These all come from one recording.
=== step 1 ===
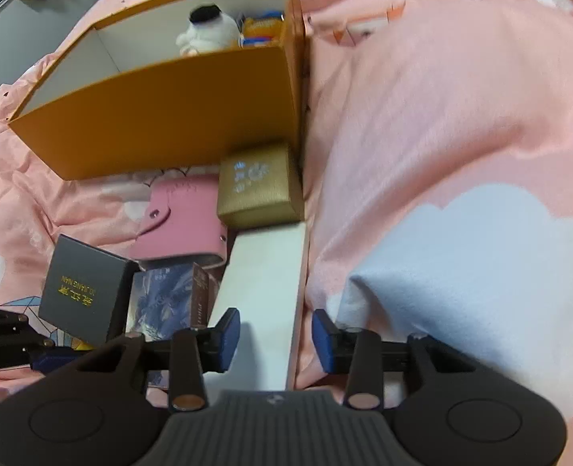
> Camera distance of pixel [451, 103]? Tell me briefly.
It's 5.3 inches away.
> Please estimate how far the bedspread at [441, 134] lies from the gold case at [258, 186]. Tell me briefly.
Roughly 5.2 inches.
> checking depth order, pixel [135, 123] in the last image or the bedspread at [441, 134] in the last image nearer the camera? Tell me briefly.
Going with the bedspread at [441, 134] in the last image.
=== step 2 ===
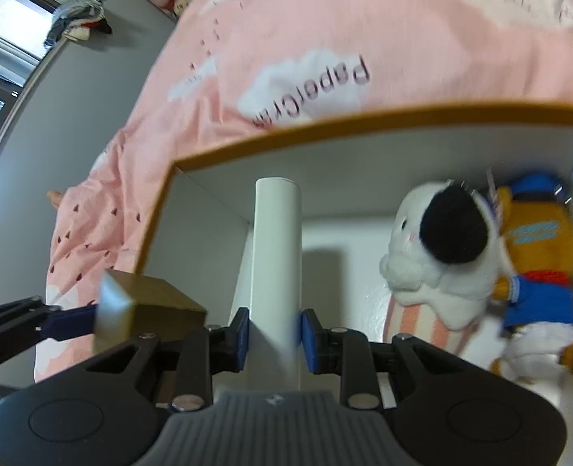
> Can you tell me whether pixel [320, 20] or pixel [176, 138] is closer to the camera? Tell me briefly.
pixel [320, 20]
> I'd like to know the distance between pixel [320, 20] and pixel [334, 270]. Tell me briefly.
That's roughly 9.8 inches.
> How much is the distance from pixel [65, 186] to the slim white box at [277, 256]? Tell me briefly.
roughly 53.8 inches
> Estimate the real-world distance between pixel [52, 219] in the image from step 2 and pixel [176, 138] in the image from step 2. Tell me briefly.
I'd say 42.2 inches.
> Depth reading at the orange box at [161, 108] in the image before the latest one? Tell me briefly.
The depth is 7.9 inches.
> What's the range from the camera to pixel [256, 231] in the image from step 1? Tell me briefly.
Roughly 8.9 inches.
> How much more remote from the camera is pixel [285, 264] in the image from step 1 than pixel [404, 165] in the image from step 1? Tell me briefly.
Something like 1.8 inches.
